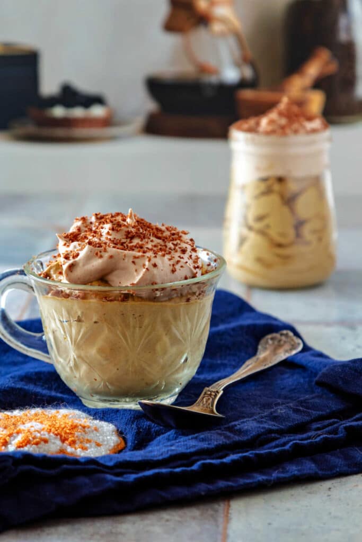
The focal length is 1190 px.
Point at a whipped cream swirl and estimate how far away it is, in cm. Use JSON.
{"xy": [126, 251], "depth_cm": 59.5}
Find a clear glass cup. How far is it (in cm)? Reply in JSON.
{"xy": [280, 209], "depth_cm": 76.9}
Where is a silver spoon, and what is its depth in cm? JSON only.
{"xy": [213, 393], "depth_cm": 61.0}
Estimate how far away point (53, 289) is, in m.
0.595
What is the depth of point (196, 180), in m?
1.106
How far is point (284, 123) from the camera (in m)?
0.763
